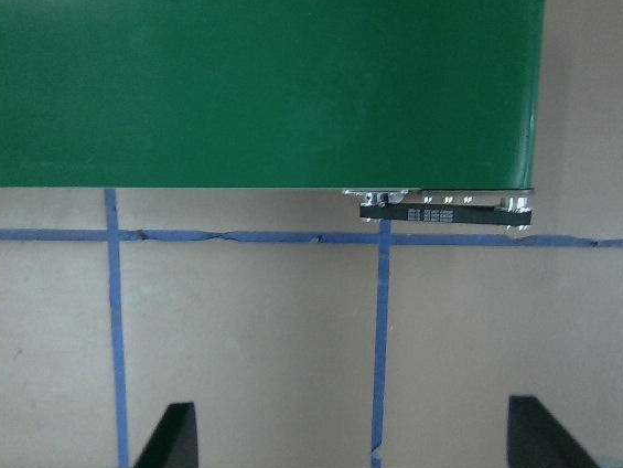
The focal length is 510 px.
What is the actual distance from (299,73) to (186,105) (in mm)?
83

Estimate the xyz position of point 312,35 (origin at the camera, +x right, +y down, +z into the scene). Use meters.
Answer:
(0.001, -0.137, 0.351)

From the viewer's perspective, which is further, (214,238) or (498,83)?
(214,238)

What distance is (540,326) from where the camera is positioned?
0.453 metres

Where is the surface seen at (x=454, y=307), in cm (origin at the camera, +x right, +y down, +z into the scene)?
(12.7, 6.5, 45.3)

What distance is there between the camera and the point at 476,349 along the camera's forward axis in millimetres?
459

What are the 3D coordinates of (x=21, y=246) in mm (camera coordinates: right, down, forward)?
(-261, 11, 460)

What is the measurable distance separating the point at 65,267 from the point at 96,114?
0.165m

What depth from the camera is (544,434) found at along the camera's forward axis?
0.404ft

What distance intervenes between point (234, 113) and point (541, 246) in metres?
0.283

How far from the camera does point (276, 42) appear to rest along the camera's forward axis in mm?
353

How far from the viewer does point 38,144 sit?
369 mm

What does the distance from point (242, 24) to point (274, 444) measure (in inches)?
14.45

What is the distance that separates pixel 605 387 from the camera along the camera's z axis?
461 mm

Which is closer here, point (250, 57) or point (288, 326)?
point (250, 57)

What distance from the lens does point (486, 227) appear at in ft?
1.441

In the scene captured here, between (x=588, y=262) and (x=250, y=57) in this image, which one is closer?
(x=250, y=57)

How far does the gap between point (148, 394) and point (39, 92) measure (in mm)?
280

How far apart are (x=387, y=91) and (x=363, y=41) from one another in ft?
0.124

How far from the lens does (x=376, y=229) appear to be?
44.3cm

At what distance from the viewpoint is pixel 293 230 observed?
447 mm
